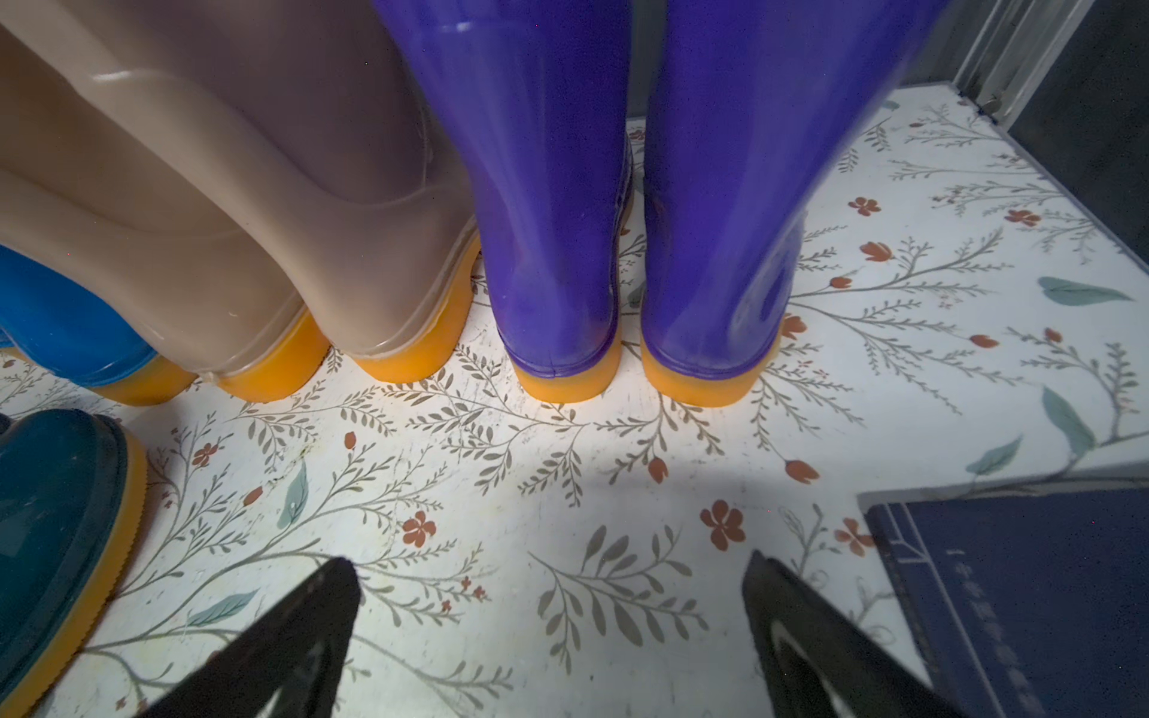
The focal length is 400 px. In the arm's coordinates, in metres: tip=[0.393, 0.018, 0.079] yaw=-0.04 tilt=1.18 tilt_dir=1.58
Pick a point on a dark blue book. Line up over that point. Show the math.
Dark blue book: at (1025, 591)
Where the gripper would land: (582, 631)
Gap right in the image ≈ 0.138 m
Gap up in the image ≈ 0.007 m
Image right, in the arm's axes = (cos(yaw), sin(yaw)) = (cos(-0.04), sin(-0.04)) = (0.999, -0.040)
Image up, in the arm's axes = (-sin(yaw), cos(yaw)) = (0.040, 0.999)
Move = gap right × image right + gap up × image up = 0.138 × (0.999, -0.040) + 0.007 × (0.040, 0.999) = (0.138, 0.001) m
New position = tip + move = (0.393, 0.018) + (0.138, 0.001) = (0.531, 0.019) m
Distance to move = √(0.138² + 0.001²) = 0.138 m
Lined up already (within 0.02 m)? 0.138 ≥ 0.02, so no
